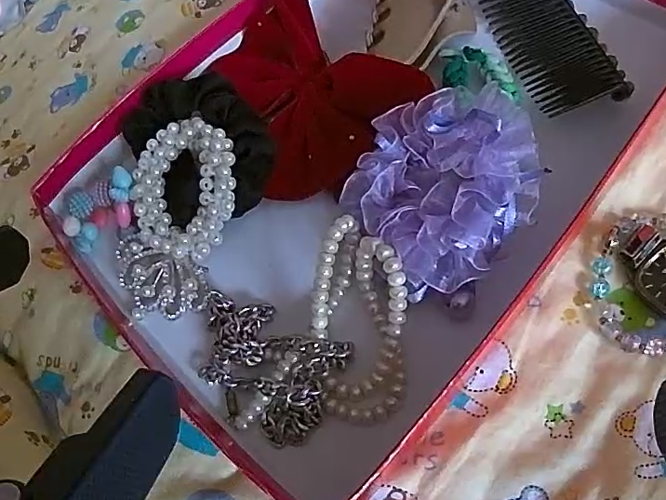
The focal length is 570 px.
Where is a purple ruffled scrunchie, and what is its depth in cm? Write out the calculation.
Location: (446, 185)
Edge pixels: (377, 238), (532, 121)
Span in pixels = √((532 - 377)² + (238 - 121)²) = 194 px
Physical span ≈ 6.8 cm
Distance = focal length × physical span / span in pixels = 570 × 6.8 / 194 = 20.0 cm
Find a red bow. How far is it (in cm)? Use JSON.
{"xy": [316, 99], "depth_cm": 25.8}
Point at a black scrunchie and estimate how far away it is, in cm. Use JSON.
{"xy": [251, 147], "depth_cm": 23.6}
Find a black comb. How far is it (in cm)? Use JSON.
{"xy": [538, 35], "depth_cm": 27.7}
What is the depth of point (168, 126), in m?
0.24
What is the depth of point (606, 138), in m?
0.24
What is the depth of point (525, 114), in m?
0.20
